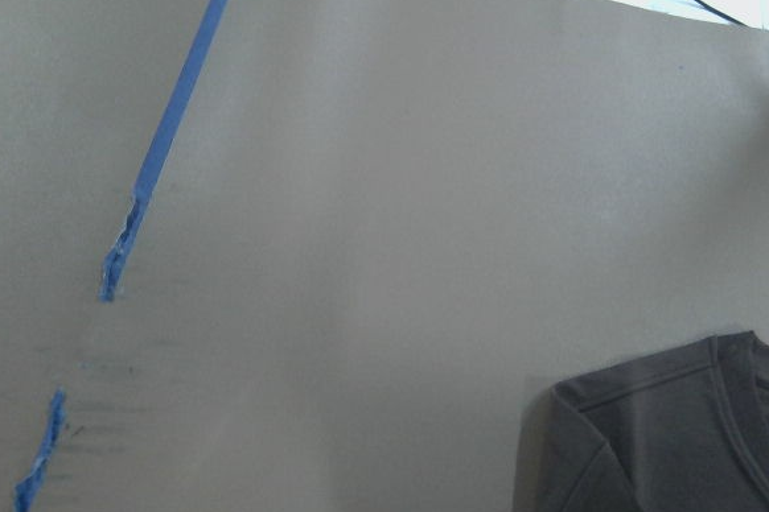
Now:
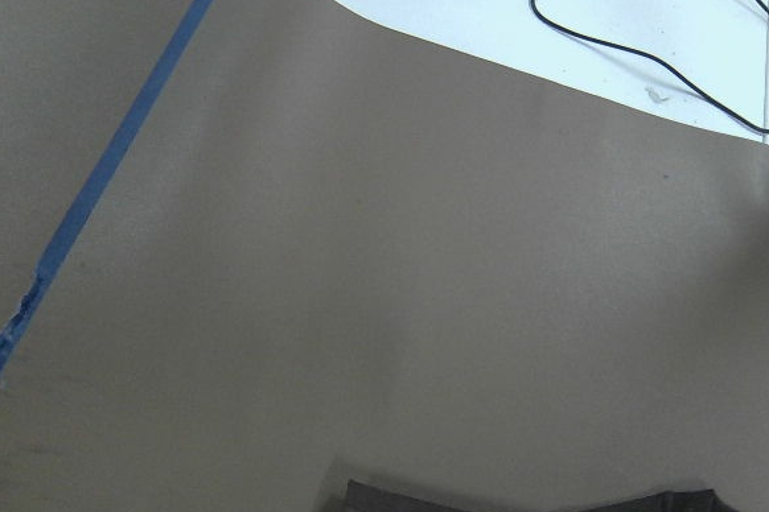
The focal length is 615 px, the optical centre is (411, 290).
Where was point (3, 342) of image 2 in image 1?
[116, 255]
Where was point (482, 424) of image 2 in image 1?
[543, 292]
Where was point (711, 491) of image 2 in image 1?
[751, 332]
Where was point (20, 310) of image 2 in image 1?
[126, 228]
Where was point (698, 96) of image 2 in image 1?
[698, 6]
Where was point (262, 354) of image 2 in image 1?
[342, 248]
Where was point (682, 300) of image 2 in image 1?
[708, 174]
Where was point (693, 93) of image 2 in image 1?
[692, 3]
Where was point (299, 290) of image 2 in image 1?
[366, 192]
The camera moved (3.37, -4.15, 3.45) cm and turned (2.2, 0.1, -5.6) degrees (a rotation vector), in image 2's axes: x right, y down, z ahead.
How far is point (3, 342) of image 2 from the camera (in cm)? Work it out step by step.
Same point in image 1: (116, 255)
Lens distortion: small
Corrected for the turn = (116, 255) rotated by (-2.2, -0.1, 5.6) degrees = (119, 250)
Shift in x = 119 - 3 = 116 px
Pixels from centre = 119 - 411 = -292 px
Depth = (focal length × move right - pixels from centre × move ahead) / shift = (615 × 3.37 - (-292) × 3.45) / 116 = (2072.55 - (-1007.4)) / 116 = 3079.95 / 116 = 26.6 cm
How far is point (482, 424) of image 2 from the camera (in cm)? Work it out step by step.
Same point in image 1: (543, 292)
Lens distortion: small
Corrected for the turn = (543, 292) rotated by (-2.2, -0.1, 5.6) degrees = (540, 328)
Shift in y = 328 - 424 = -96 px
Pixels from centre = 328 - 290 = 38 px
Depth = (focal length × move down - pixels from centre × move ahead) / shift = (615 × (-4.15) - 38 × 3.45) / (-96) = (-2552.25 - 131.1) / (-96) = -2683.35 / (-96) = 28.0 cm
